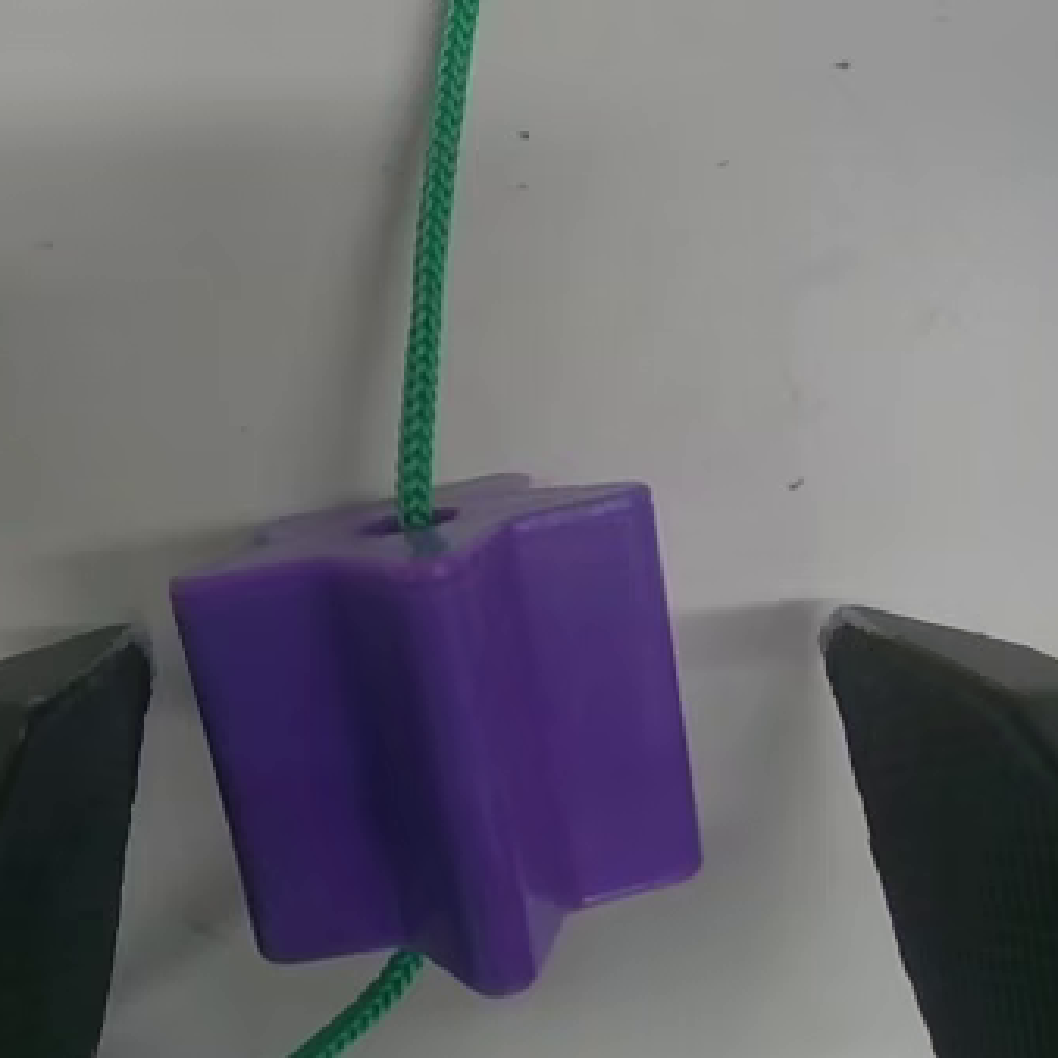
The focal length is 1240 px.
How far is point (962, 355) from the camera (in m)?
0.10
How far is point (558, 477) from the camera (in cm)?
10.4
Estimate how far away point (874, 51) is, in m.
0.10
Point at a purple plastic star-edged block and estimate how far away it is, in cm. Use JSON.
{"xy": [446, 721], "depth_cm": 8.0}
